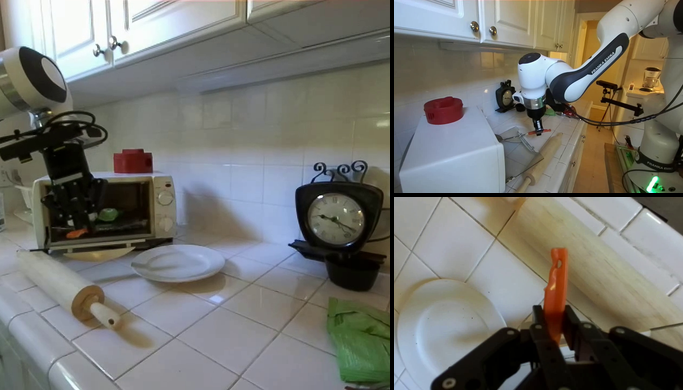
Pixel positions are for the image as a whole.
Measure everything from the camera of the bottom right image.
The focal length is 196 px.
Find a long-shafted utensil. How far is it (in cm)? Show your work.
Location: (556, 280)
Edge pixels: (544, 294), (566, 296)
Apparent size = √((566 − 544)² + (296 − 294)²) = 22 px
Physical size ≈ 1.7 cm
Distance from the camera = focal length × physical size ÷ apparent size = 196 × 1.7 ÷ 22 = 15.1 cm
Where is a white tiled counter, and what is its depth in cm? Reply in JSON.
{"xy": [510, 275], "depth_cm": 29.4}
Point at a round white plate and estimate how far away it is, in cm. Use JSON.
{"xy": [451, 323], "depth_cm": 32.4}
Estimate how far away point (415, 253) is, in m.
0.34
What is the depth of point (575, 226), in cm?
21.1
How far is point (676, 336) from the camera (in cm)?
19.2
